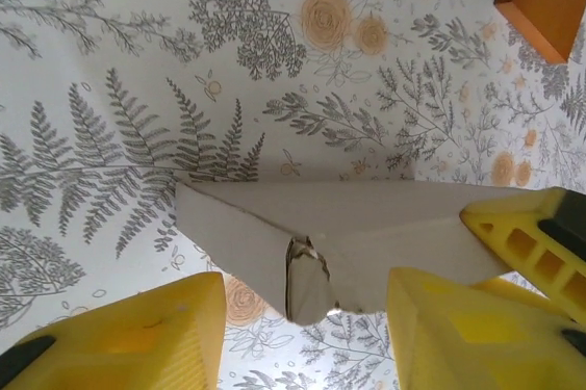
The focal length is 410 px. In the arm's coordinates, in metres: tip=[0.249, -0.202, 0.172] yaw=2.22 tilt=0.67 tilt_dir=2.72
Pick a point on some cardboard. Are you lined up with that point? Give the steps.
Cardboard: pixel (314, 247)
Spot straight below the gripper: (141, 170)
Gap right in the image ≈ 0.016 m
Gap up in the image ≈ 0.000 m
Image right, in the arm's axes = (cos(yaw), sin(yaw)) = (cos(2.22), sin(2.22)) = (-0.605, 0.797)
Image up, in the arm's axes = (-sin(yaw), cos(yaw)) = (-0.797, -0.605)
Move = gap right * image right + gap up * image up = 0.016 * (-0.605, 0.797) + 0.000 * (-0.797, -0.605) = (-0.010, 0.013) m
Goal = tip + move = (0.249, -0.202) + (-0.010, 0.013) = (0.239, -0.189) m
Distance to move = sqrt((-0.010)^2 + 0.013^2) = 0.016 m
Lined up (within 0.02 m)? 0.016 < 0.02, so yes
